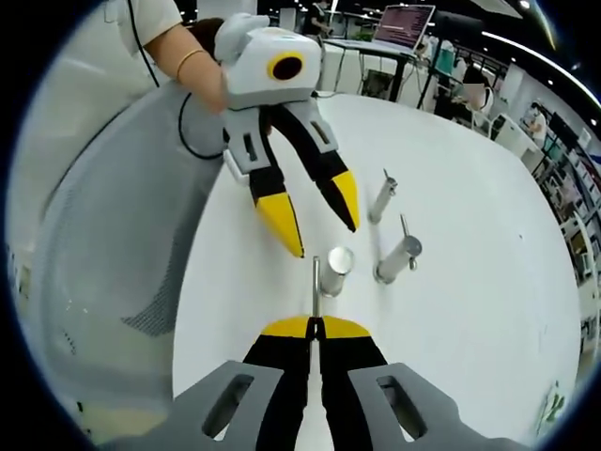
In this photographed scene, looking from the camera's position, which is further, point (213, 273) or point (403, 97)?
point (403, 97)

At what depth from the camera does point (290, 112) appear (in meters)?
0.15

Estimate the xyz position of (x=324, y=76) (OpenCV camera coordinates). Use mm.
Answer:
(138, -1546, 1578)

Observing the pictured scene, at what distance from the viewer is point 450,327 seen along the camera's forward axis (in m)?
0.16

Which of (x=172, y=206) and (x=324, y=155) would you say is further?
(x=172, y=206)

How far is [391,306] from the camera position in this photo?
0.18 m

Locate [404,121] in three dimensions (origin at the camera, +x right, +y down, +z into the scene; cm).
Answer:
(23.7, -27.4, 41.2)

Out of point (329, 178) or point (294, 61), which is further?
point (329, 178)

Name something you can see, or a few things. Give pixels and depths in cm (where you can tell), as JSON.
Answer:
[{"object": "bare metal pin", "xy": [335, 267], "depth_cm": 13.2}, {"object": "cotter pin", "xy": [315, 277]}]

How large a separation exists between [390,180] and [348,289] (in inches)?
4.55

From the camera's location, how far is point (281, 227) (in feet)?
0.43

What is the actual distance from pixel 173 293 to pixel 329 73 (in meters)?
2.12

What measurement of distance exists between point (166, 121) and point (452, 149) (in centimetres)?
58.2

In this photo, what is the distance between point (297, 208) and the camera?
238mm

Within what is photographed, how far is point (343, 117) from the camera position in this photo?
1.255 ft

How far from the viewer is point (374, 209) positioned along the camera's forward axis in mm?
221

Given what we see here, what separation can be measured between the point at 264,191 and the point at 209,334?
143 millimetres

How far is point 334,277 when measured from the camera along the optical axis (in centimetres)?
14.2
